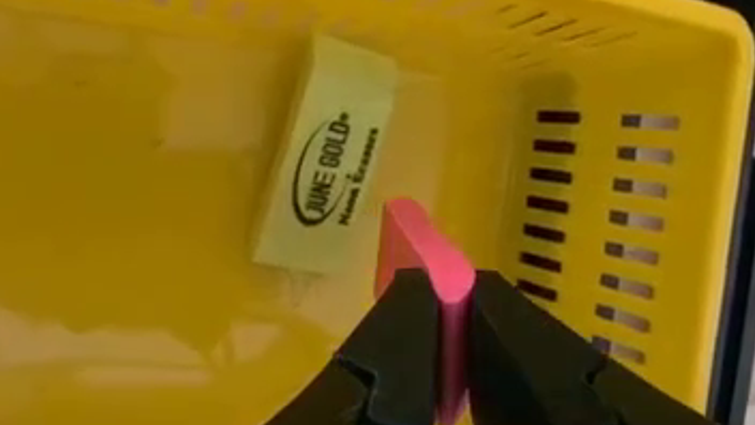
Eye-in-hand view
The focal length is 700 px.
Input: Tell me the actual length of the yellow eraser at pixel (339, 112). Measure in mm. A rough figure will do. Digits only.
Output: 49
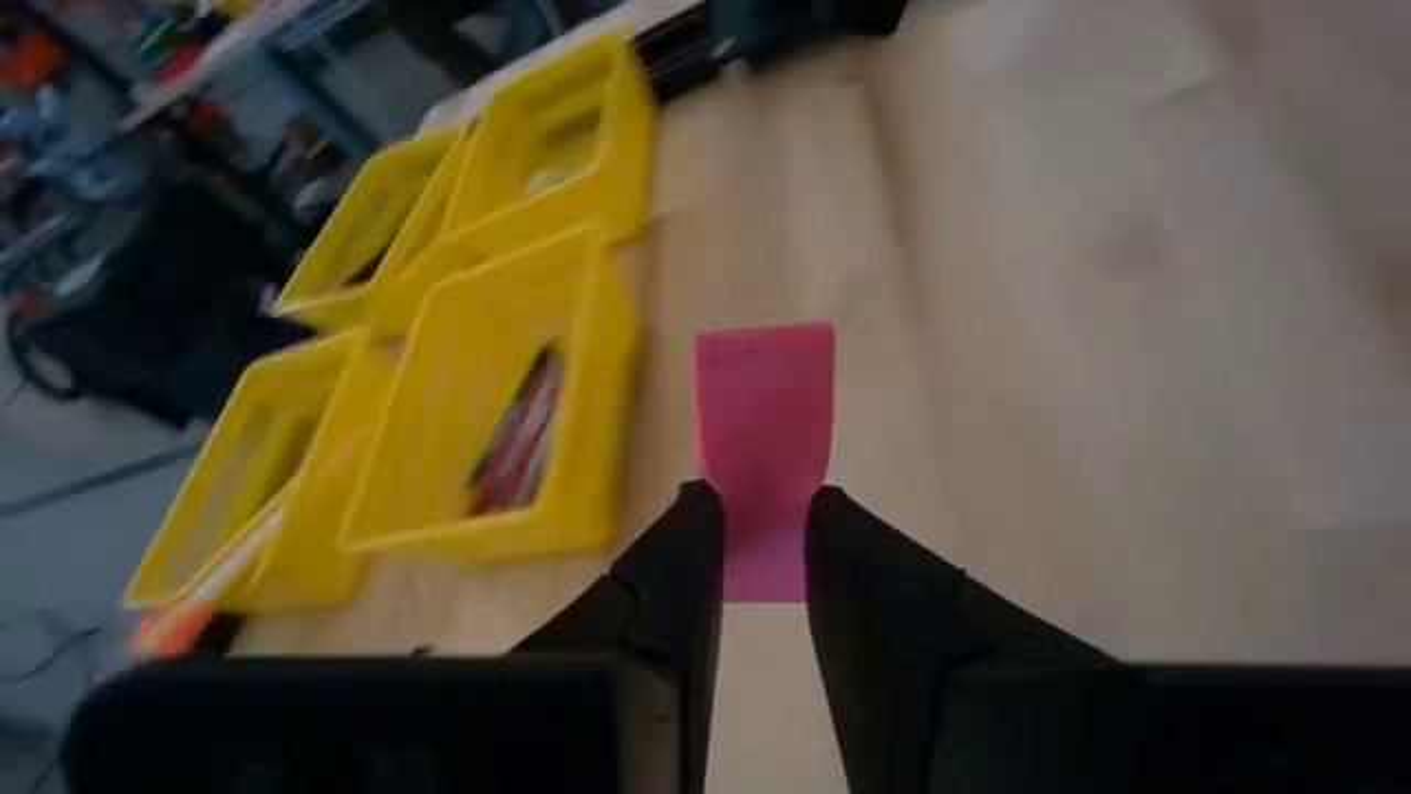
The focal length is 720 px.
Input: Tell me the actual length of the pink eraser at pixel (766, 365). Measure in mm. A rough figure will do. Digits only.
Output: 42
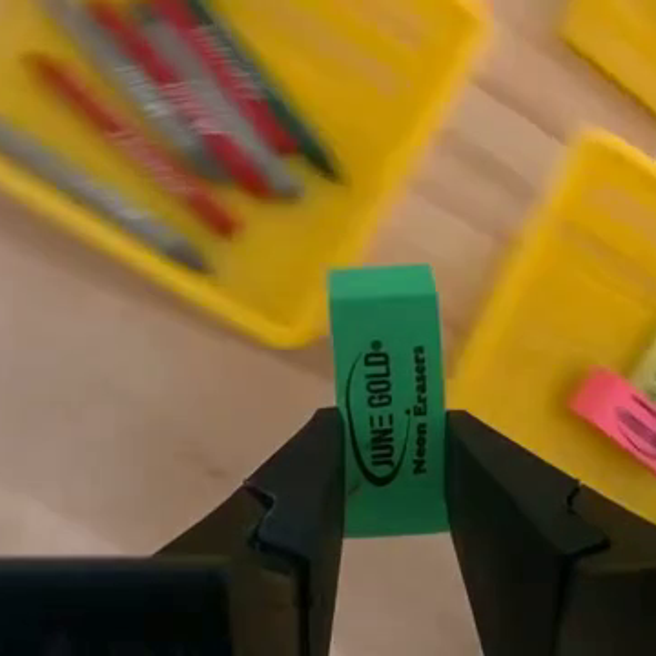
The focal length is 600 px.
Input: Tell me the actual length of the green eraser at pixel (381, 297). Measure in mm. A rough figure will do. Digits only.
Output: 46
